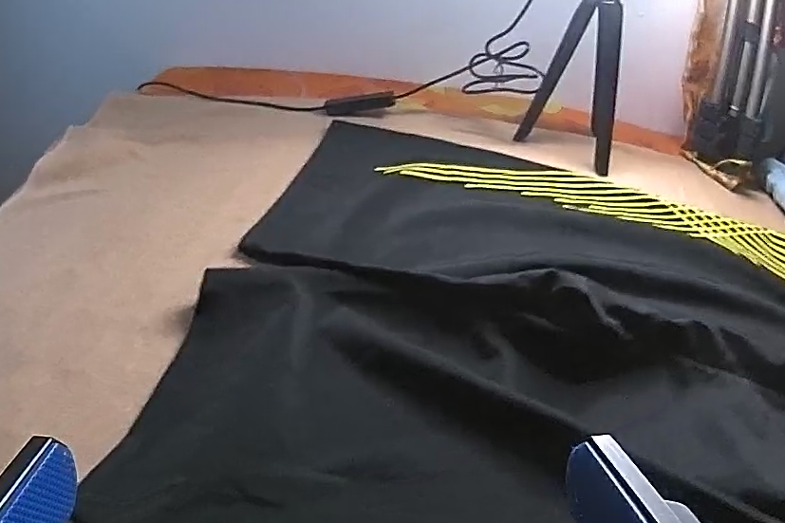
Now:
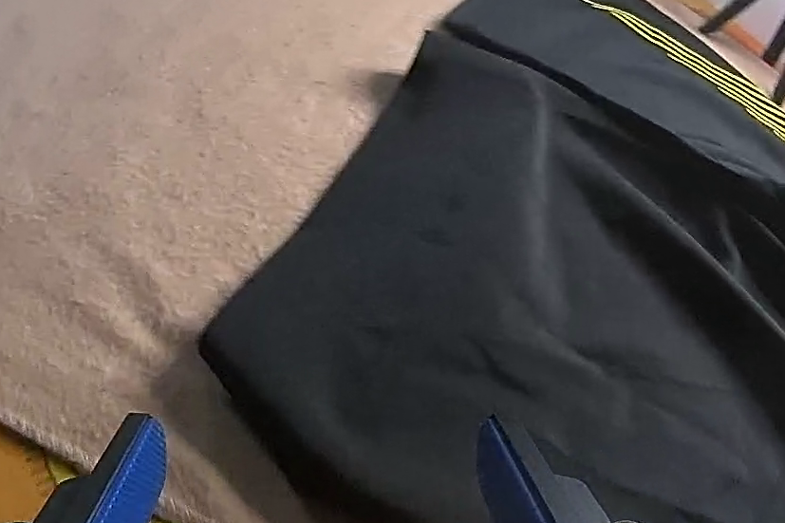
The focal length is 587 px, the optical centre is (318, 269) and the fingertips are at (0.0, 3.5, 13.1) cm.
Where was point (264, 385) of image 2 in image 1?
out of view
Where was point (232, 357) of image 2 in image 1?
[84, 520]
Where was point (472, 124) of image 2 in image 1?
[246, 330]
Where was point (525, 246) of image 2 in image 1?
[280, 409]
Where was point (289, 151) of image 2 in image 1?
[123, 384]
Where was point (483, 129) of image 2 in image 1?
[254, 331]
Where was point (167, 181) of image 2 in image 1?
[49, 420]
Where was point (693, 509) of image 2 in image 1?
out of view
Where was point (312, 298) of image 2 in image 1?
[130, 477]
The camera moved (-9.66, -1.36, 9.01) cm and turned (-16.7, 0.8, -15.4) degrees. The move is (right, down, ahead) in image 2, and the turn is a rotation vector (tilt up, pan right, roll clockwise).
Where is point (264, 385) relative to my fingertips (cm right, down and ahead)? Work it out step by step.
Same point in image 1: out of view, so can't triangulate
Estimated depth ≈ 14.2 cm
Right of the camera = (x - centre x) * depth / focal length = (264 - 318) * 14.2 / 587 = -1.3 cm
Down from the camera = (y - centre y) * depth / focal length = (385 - 269) * 14.2 / 587 = 2.8 cm
Offset = (right, down, depth) - fingertips = (-1.3, 2.8, 14.2) - (0.0, 3.5, 13.1) = (-1.3, -0.7, 1.1) cm
Between the fingers? maybe
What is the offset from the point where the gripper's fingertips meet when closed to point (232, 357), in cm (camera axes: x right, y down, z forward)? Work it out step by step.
Same point in image 1: (84, 520)
Lens distortion: too large to triangulate
Estimated depth ≈ 14.6 cm
Right of the camera = (x - centre x) * depth / focal length = (232 - 318) * 14.6 / 587 = -2.1 cm
Down from the camera = (y - centre y) * depth / focal length = (357 - 269) * 14.6 / 587 = 2.2 cm
Offset = (right, down, depth) - fingertips = (-2.1, 2.2, 14.6) - (0.0, 3.5, 13.1) = (-2.1, -1.3, 1.5) cm
Between the fingers? no
